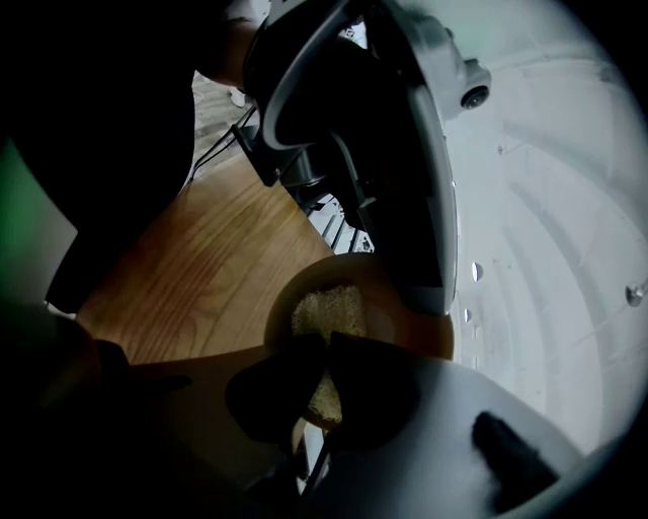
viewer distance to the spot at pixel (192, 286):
228 millimetres.
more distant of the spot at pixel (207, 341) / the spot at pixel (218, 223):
The spot at pixel (218, 223).
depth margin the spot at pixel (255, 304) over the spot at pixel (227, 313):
53 millimetres.
